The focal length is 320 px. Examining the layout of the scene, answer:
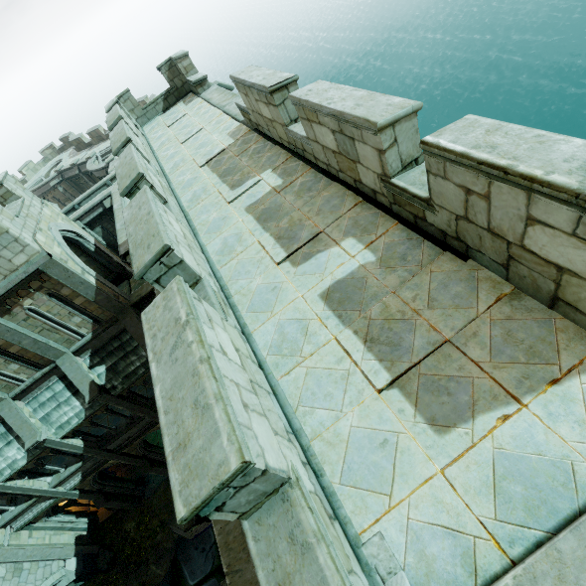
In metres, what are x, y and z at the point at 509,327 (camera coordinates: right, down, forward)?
(2.14, 0.34, 3.13)

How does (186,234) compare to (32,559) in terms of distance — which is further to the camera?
(32,559)

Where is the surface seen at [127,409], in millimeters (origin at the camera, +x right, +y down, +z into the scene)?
(-7910, 5574, 15327)

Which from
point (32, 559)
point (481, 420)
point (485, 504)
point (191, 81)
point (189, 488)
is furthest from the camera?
point (32, 559)

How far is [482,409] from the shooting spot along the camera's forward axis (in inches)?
112

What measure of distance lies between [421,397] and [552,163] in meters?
2.25

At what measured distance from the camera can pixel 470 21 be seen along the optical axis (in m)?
68.3

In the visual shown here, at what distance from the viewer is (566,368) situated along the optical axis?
108 inches

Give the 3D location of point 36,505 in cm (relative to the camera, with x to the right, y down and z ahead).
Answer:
(-1331, 1099, 1669)

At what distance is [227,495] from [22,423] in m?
16.5

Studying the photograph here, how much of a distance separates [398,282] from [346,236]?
122 cm

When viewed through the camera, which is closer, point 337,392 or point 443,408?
point 443,408

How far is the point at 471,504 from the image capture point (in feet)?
8.28

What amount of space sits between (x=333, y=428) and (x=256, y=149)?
22.7ft

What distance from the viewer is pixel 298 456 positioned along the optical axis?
303 centimetres

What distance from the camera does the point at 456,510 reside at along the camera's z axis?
2.53 meters

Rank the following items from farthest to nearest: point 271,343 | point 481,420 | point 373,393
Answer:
point 271,343, point 373,393, point 481,420

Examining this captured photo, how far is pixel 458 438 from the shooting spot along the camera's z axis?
9.22 ft

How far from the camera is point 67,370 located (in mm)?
13688

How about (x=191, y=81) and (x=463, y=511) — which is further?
(x=191, y=81)

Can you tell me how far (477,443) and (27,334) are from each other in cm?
1534

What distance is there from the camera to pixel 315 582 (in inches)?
87.0

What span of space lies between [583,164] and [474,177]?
727mm
